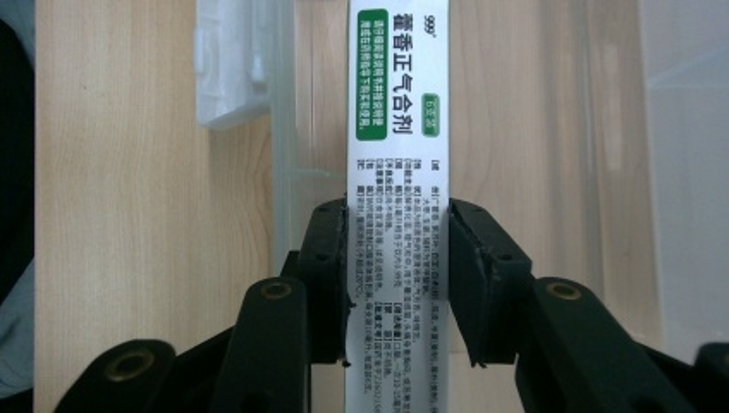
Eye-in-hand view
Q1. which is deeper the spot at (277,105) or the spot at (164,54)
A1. spot at (164,54)

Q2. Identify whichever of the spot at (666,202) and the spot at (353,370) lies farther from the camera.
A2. spot at (666,202)

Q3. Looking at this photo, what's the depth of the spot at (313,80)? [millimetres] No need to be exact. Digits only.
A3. 222

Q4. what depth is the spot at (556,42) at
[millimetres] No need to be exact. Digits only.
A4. 234

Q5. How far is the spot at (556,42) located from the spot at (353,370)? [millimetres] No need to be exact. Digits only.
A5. 236

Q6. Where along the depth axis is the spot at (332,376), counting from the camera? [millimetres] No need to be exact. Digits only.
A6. 212

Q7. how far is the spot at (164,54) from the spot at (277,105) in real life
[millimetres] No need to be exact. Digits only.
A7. 136

